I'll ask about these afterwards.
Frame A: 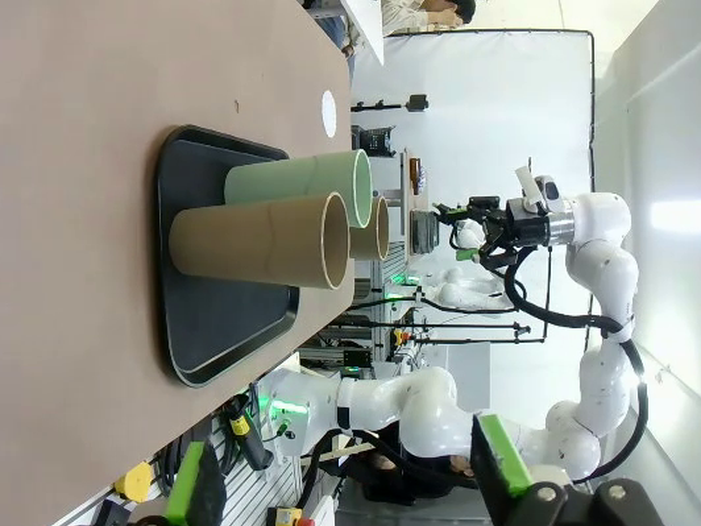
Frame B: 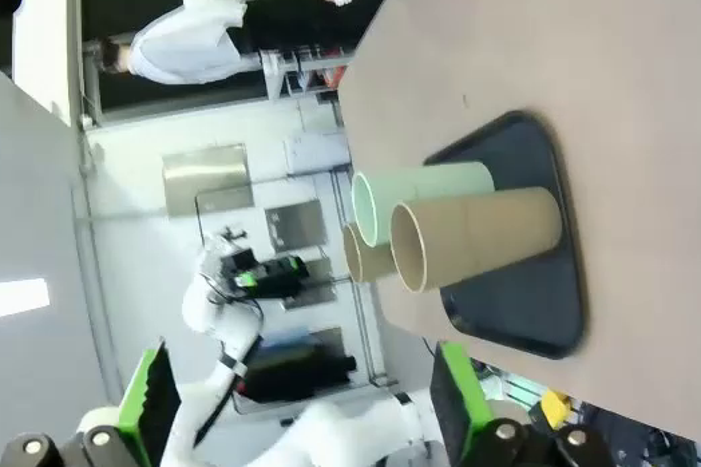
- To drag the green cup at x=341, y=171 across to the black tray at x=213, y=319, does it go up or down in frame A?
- down
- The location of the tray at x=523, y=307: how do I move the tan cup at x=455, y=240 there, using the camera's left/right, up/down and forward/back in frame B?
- 0.126 metres right / 0.083 metres down / 0.112 metres forward
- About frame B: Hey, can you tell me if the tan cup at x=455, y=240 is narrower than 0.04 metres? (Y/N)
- N
